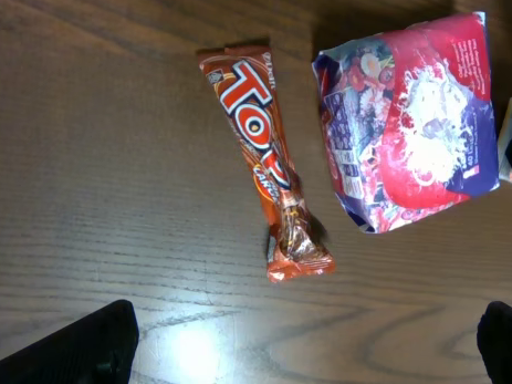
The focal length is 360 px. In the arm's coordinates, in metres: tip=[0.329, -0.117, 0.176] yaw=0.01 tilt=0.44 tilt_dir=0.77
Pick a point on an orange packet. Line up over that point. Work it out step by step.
Orange packet: pixel (236, 68)
Going straight down, the gripper lands at: (225, 202)
Offset right in the image ≈ 0.007 m
Offset up in the image ≈ 0.094 m
Image right, in the arm's axes = (cos(yaw), sin(yaw)) = (cos(0.01), sin(0.01)) = (1.000, 0.010)
Image up, in the arm's axes = (-sin(yaw), cos(yaw)) = (-0.010, 1.000)
Move = offset right · image right + offset up · image up = 0.007 · (1.000, 0.010) + 0.094 · (-0.010, 1.000) = (0.006, 0.094) m
Goal = tip + move = (0.329, -0.117) + (0.006, 0.094) = (0.335, -0.023) m
Length of the move = √(0.006² + 0.094²) = 0.094 m
Lined up before the move (within 0.02 m)? 0.094 ≥ 0.02, so no
